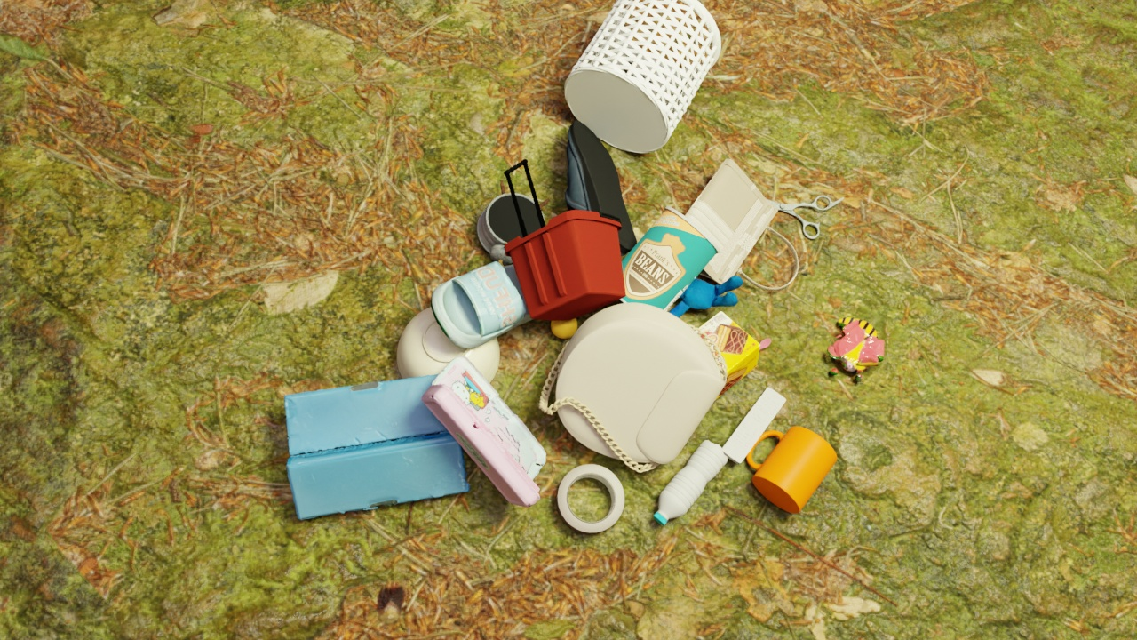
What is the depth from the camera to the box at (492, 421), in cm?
108.7
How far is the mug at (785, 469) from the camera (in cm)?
116.2
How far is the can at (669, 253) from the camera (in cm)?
116.3
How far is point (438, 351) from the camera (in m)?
1.129
